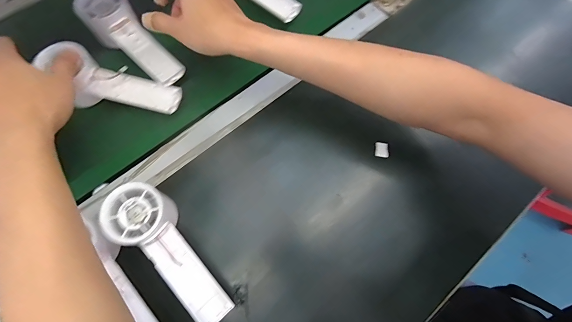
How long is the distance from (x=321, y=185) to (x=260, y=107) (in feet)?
0.542

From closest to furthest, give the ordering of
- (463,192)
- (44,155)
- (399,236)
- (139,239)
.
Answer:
(44,155)
(139,239)
(463,192)
(399,236)

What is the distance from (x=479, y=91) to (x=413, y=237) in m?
0.267

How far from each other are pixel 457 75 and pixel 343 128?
7.43 inches

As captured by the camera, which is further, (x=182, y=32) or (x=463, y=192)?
(x=463, y=192)

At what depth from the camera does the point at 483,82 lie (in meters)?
0.266

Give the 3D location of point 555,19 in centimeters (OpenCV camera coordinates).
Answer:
(57.8, -30.2, 63.7)

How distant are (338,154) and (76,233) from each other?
1.119 feet

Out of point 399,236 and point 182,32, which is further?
point 399,236

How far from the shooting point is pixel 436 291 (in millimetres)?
444

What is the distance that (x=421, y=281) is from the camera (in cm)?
45.4

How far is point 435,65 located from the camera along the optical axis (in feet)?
0.883

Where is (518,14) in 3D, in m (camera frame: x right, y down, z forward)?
(0.522, -0.329, 0.668)

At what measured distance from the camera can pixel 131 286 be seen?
0.943 feet

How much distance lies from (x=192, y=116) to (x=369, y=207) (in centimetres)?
29.8

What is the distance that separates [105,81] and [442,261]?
0.521 m

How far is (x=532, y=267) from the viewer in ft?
1.741

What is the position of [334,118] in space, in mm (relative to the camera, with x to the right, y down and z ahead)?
(70, -62, 434)

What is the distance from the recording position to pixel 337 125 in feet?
1.437

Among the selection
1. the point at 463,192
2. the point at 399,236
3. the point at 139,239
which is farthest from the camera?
the point at 399,236

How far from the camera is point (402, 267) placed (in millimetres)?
464

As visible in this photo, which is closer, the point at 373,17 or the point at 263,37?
the point at 263,37

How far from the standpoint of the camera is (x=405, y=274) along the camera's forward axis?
1.516 ft
